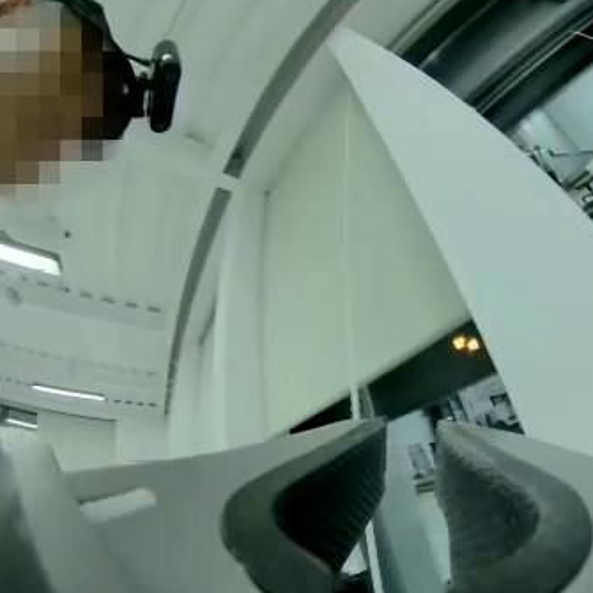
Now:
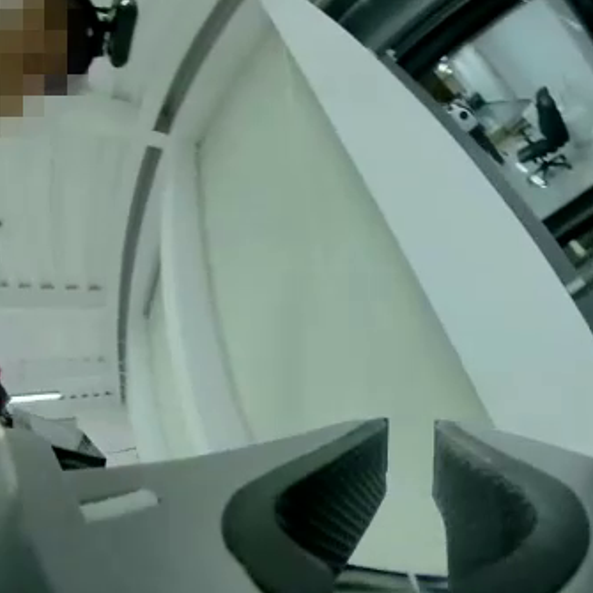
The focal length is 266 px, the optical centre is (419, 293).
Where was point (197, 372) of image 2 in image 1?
[235, 432]
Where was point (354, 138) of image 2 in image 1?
[462, 244]
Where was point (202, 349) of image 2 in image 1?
[244, 408]
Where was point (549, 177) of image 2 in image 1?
out of view
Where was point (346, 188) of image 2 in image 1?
[424, 273]
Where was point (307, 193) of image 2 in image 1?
[375, 269]
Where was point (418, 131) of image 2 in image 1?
[583, 260]
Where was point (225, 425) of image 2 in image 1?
hidden
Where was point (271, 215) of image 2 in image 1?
[333, 284]
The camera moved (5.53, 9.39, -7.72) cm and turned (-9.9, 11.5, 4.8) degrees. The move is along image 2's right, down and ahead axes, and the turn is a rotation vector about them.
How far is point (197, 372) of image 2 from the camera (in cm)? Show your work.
Same point in image 1: (235, 432)
Lens distortion: too large to triangulate
Depth ≈ 60.8 cm
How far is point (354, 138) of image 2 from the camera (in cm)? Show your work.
Same point in image 1: (462, 244)
Lens distortion: too large to triangulate
Depth ≈ 24.6 cm
